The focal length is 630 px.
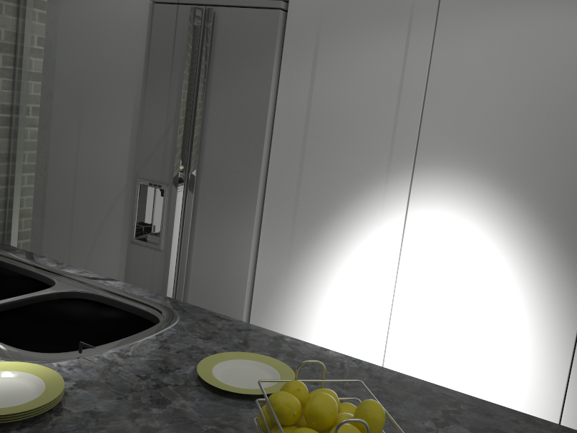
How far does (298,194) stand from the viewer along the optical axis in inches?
110

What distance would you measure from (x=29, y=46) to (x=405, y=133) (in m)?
3.17

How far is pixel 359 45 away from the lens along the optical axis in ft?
8.47

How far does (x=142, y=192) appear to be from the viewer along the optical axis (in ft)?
10.5

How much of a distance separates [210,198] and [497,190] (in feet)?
4.29

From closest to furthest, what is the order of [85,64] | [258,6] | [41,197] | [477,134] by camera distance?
[477,134]
[258,6]
[85,64]
[41,197]

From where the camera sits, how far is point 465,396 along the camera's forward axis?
1450 mm

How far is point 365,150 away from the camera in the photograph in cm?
261

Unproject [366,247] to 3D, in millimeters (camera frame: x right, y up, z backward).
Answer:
(324, -128, -2647)

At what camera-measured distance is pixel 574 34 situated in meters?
2.18

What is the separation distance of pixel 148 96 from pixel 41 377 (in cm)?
209

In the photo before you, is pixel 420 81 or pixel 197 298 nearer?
pixel 420 81

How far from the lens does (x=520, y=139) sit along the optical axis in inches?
90.6

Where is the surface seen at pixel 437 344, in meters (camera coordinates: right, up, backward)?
(0.59, -0.51, -2.53)

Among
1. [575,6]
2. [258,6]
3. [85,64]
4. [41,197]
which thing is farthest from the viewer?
[41,197]

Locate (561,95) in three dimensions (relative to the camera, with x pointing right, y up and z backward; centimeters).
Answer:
(97, 43, -222)

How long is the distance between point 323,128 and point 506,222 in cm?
85

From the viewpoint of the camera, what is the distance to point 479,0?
2.33 meters

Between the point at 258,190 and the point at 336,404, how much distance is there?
188cm

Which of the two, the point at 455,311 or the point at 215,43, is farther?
the point at 215,43

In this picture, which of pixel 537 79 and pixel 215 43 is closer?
pixel 537 79

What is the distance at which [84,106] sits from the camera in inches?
134

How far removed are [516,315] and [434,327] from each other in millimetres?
326
